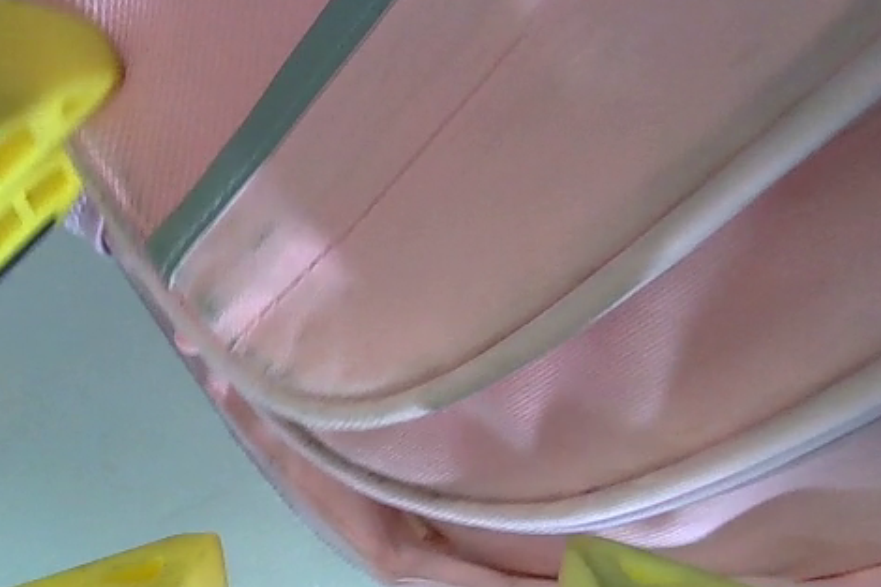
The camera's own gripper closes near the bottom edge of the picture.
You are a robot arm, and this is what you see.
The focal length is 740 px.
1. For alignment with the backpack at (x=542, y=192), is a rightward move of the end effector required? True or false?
true
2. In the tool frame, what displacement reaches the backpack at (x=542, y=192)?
right 2.2 centimetres, up 3.9 centimetres, forward 3.7 centimetres
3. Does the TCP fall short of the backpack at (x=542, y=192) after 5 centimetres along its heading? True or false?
false
